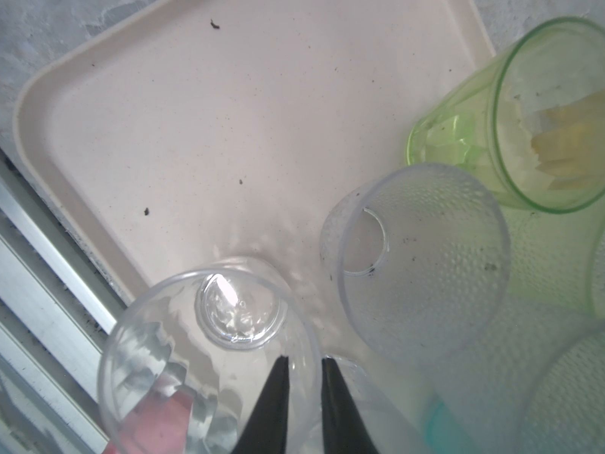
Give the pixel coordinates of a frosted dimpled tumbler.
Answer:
[421, 267]

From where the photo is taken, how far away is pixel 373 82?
0.168 metres

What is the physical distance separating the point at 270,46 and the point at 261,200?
0.287 ft

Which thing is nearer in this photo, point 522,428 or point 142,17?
point 522,428

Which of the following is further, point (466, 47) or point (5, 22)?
point (466, 47)

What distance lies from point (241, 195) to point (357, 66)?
0.356ft

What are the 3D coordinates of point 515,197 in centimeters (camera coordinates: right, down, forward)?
(8.7, -1.1, 10.3)

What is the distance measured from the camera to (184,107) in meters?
0.149

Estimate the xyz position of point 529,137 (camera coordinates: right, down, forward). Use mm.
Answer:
(95, -35, 105)

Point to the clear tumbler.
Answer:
[205,310]

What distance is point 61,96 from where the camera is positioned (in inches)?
5.39

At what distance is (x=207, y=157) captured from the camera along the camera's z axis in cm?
15.4

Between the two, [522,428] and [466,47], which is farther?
[466,47]

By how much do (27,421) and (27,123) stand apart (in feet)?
0.520

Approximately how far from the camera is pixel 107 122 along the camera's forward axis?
14.3 cm

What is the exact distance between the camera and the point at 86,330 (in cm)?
15.4

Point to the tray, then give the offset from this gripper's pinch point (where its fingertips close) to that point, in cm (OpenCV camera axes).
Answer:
(196, 117), offset (-6.2, -11.0, 5.6)

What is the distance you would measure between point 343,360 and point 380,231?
0.291 ft

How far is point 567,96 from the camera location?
4.17 inches

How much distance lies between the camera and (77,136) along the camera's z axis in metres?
0.141
